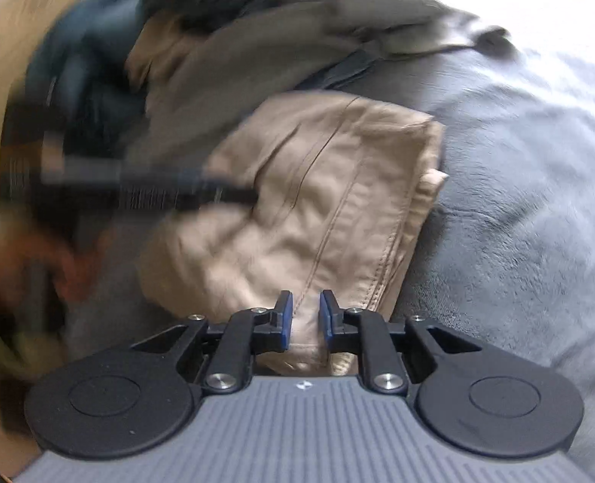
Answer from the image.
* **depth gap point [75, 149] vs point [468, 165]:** 33.4 cm.
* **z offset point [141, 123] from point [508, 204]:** 36.7 cm.
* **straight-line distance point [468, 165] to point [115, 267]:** 42.4 cm.
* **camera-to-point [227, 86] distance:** 37.5 cm.
